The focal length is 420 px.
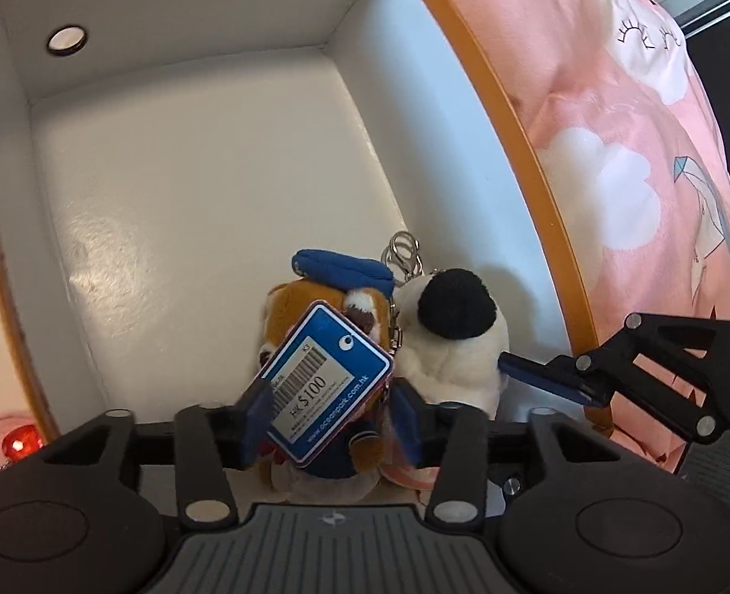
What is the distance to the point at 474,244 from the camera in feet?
0.762

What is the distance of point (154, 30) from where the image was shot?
7.00 inches

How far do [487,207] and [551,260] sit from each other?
0.045 metres

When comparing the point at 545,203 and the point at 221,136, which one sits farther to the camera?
the point at 221,136

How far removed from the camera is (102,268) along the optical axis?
0.623 ft

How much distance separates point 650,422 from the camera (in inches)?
8.70

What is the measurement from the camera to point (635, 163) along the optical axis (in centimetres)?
23.9

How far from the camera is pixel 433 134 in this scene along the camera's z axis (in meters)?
0.226

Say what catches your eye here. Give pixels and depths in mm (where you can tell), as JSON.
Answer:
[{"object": "pink bedspread", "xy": [614, 148], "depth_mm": 247}, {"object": "blue price tag", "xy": [326, 380], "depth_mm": 140}, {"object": "box", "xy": [473, 97], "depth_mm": 191}, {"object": "bear", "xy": [328, 296]}, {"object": "red heart charm", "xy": [21, 442], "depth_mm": 125}, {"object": "metal clip", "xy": [402, 250], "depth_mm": 269}]

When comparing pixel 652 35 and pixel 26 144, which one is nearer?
pixel 26 144

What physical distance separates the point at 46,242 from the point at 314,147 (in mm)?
169

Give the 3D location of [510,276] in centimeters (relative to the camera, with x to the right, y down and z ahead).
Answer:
(7.8, -1.1, 21.7)

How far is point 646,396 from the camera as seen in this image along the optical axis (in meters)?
0.126

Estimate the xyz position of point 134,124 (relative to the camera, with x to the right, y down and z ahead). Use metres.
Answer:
(-0.132, -0.100, 0.203)

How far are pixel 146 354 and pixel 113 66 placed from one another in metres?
0.169

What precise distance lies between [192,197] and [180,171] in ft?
0.057

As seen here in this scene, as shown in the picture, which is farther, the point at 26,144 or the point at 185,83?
the point at 185,83

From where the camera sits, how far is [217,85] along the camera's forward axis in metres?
0.228
